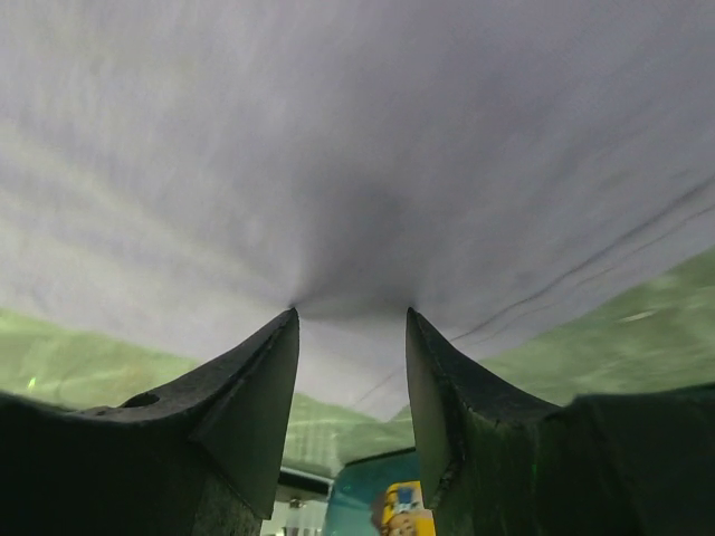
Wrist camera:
1. Lateral shift needed to align the end effector with the puckered shirt at 358,144? Report lengths in millimetres.
I'd say 3 mm to the right.
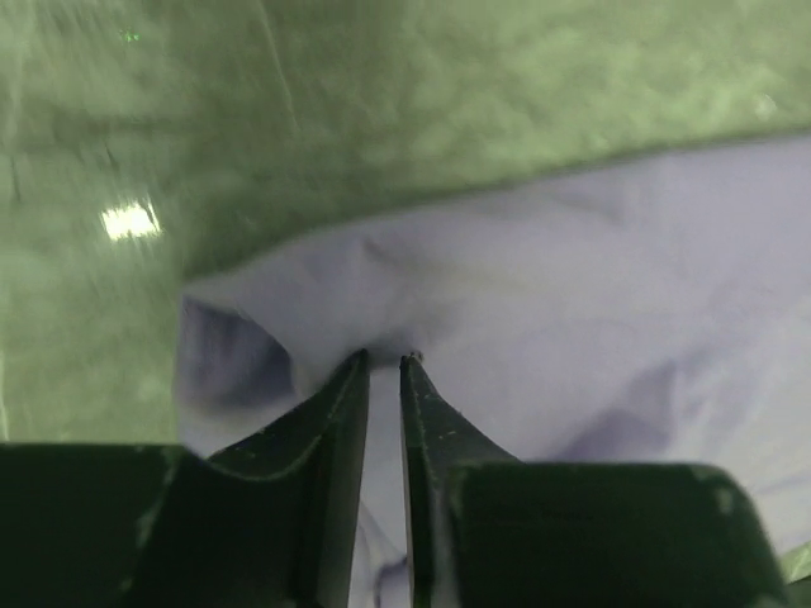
2. Lateral shift needed to align the end effector with the lavender fabric at 570,279? Report lengths in millimetres.
I'd say 60 mm to the right.
